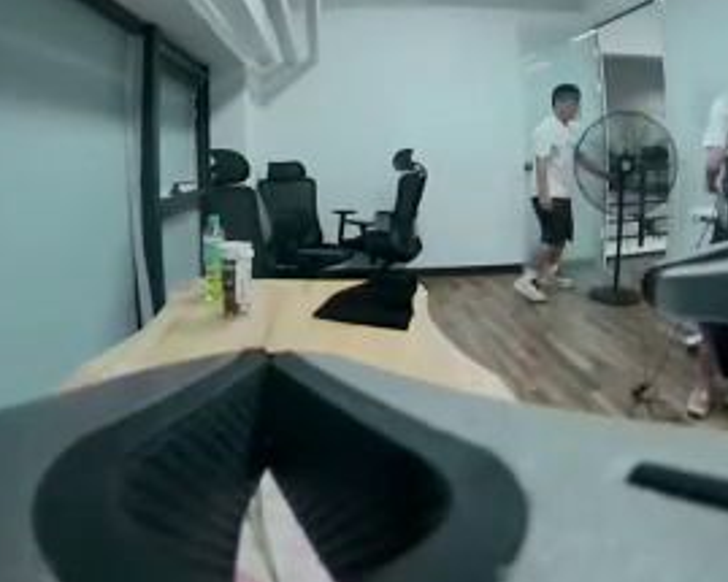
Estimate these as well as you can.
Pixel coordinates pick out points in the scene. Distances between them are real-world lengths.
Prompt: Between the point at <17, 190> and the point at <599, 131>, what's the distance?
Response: 419.6 cm

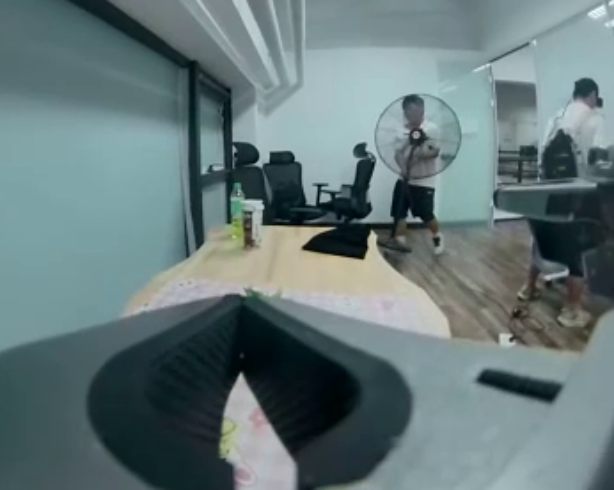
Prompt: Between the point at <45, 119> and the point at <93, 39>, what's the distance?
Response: 42.8 cm

